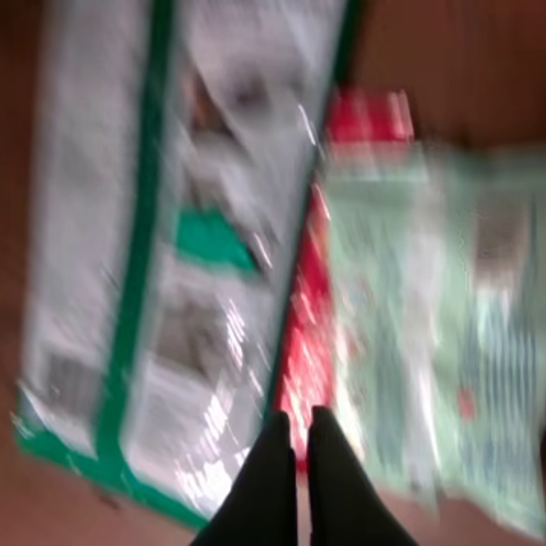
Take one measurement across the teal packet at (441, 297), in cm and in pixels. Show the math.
True span ≈ 13.9 cm
Edge pixels: (417, 495), (459, 152)
Apparent span = √((459 − 417)² + (495 − 152)²) = 346 px
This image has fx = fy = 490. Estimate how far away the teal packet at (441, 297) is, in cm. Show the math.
Distance = focal length × true span / apparent span = 490 × 13.9 / 346 = 19.7 cm
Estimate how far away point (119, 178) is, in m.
0.214
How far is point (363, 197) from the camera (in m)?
0.193
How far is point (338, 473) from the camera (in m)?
0.068
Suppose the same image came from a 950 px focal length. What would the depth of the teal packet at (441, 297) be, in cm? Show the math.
Distance = focal length × true span / apparent span = 950 × 13.9 / 346 = 38.2 cm
